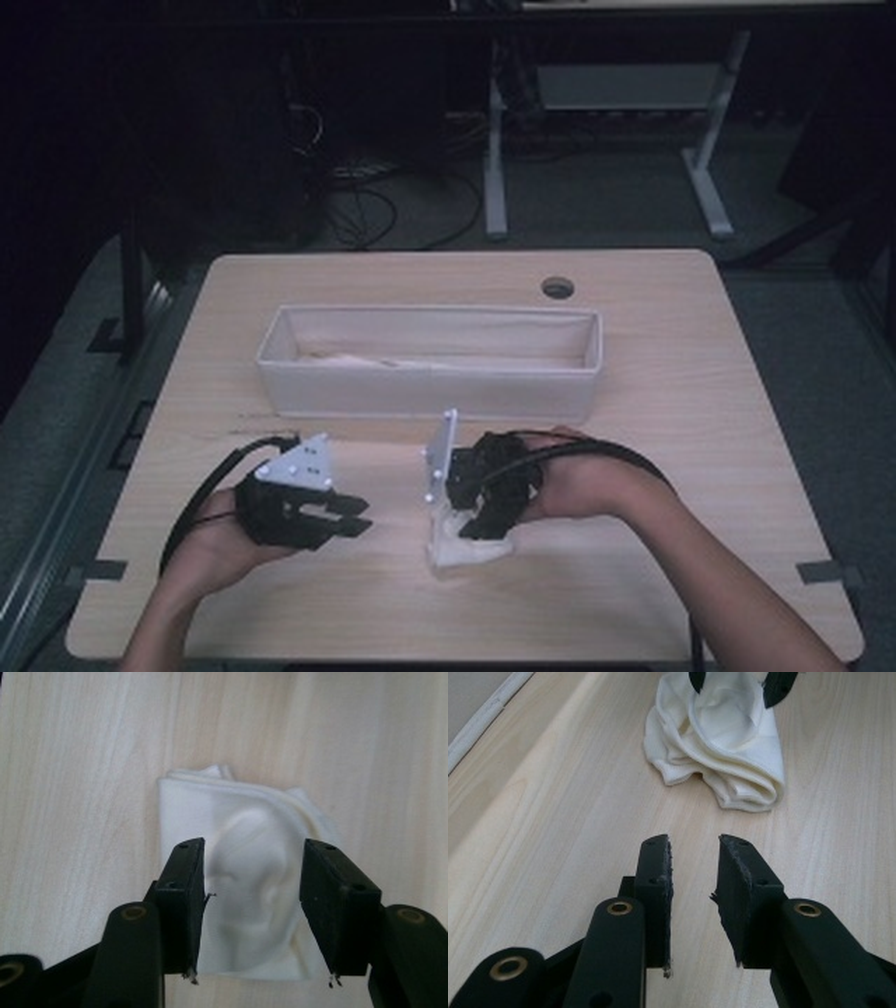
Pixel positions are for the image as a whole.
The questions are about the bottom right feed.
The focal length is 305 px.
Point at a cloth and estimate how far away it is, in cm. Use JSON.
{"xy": [717, 749], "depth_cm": 16.8}
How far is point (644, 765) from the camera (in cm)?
19.8
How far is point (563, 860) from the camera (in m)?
0.169
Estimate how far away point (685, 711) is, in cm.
17.8
